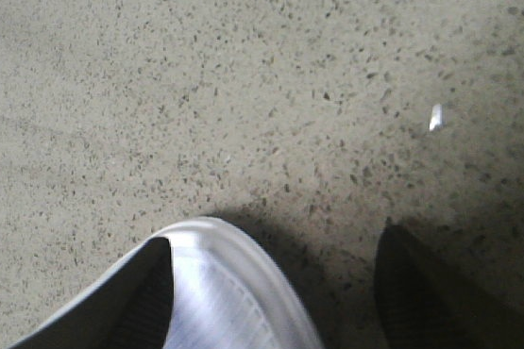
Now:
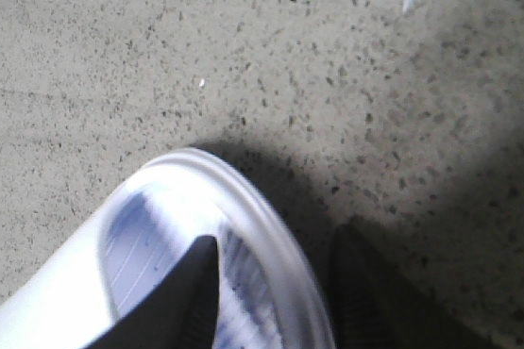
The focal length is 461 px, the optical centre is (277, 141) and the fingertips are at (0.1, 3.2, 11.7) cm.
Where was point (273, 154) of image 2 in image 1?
[289, 239]
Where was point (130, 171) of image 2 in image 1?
[142, 231]
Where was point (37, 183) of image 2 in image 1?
[42, 227]
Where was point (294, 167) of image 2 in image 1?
[309, 256]
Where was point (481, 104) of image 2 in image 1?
[498, 228]
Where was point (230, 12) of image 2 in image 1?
[265, 98]
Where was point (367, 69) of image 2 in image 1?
[391, 174]
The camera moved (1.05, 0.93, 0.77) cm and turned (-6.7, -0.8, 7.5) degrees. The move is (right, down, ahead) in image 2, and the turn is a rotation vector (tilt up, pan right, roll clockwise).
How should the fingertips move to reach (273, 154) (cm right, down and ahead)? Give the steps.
Match in image 1: (289, 239)
Lens distortion: small
Corrected for the turn = (289, 239) rotated by (6.7, 0.8, -7.5) degrees = (304, 181)
Disparity in x = 304 - 273 = 31 px
Pixels from centre = 304 - 277 = 27 px
Depth = (focal length * move right - pixels from centre * move ahead) / disparity = (461 * 1.05 - 27 * 0.77) / 31 = (484.05 - 20.79) / 31 = 463.26 / 31 = 14.9 cm
Right of the camera = (x - centre x) * depth / focal length = (273 - 277) * 14.9 / 461 = -0.1 cm
Down from the camera = (y - centre y) * depth / focal length = (154 - 141) * 14.9 / 461 = 0.4 cm
From the fingertips = (right, down, depth) - fingertips = (-0.1, 0.4, 14.9) - (0.1, 3.2, 11.7) = (-0.2, -2.8, 3.2) cm
Would the fingertips close on that exact spot? no
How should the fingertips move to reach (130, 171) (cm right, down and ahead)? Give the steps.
Match in image 1: (142, 231)
Lens distortion: small
Corrected for the turn = (142, 231) rotated by (6.7, 0.8, -7.5) degrees = (160, 192)
Disparity in x = 160 - 130 = 30 px
Pixels from centre = 160 - 277 = -117 px
Depth = (focal length * move right - pixels from centre * move ahead) / disparity = (461 * 1.05 - (-117) * 0.77) / 30 = (484.05 - (-90.09)) / 30 = 574.14 / 30 = 19.1 cm
Right of the camera = (x - centre x) * depth / focal length = (130 - 277) * 19.1 / 461 = -6.1 cm
Down from the camera = (y - centre y) * depth / focal length = (171 - 141) * 19.1 / 461 = 1.2 cm
From the fingertips = (right, down, depth) - fingertips = (-6.1, 1.2, 19.1) - (0.1, 3.2, 11.7) = (-6.2, -2.0, 7.4) cm
Would the fingertips close on that exact spot? no
